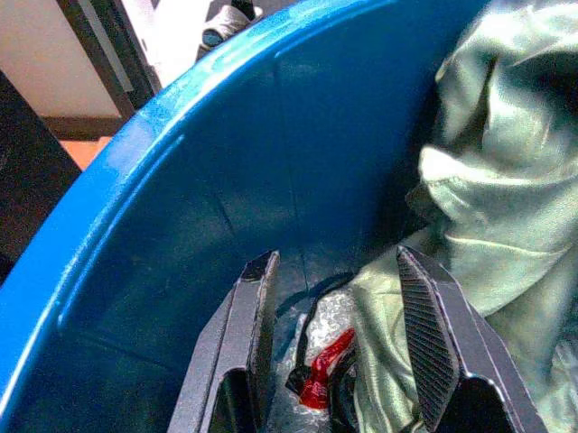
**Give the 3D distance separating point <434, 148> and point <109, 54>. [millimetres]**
around 945 millimetres

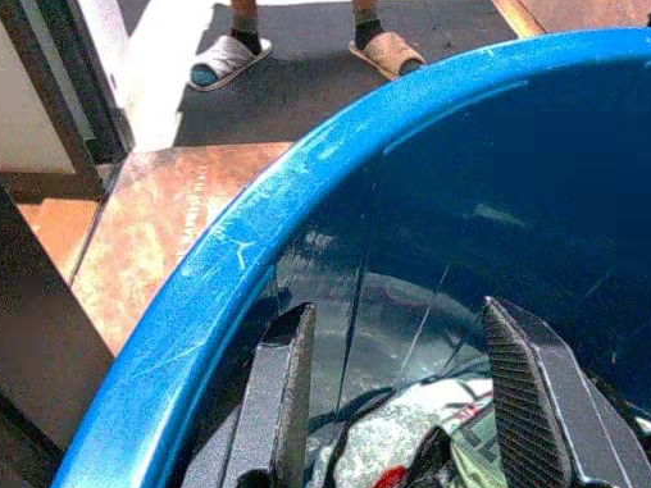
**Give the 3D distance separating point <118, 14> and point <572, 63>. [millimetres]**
around 1152 millimetres

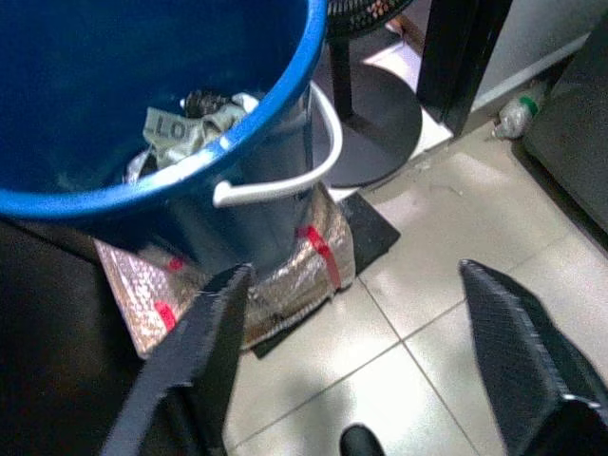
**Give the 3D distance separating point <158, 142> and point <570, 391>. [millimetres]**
around 489 millimetres

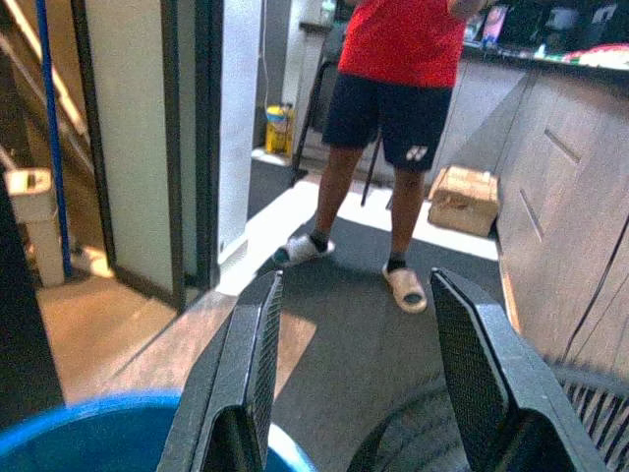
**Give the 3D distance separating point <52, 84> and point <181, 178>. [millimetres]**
around 480 millimetres

